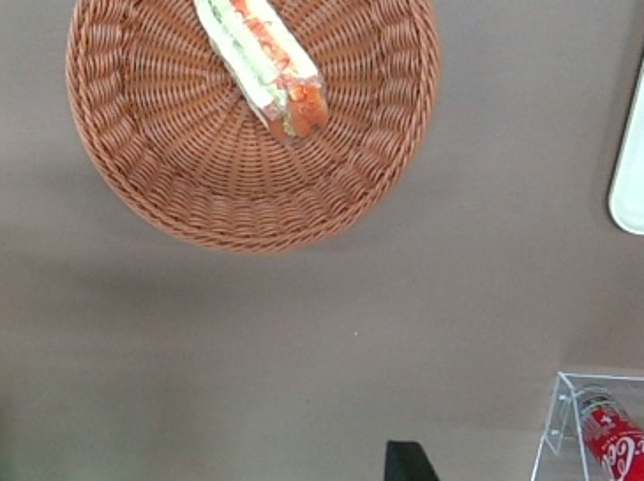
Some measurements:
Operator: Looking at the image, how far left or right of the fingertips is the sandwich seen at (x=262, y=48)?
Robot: Right 1.2 in.
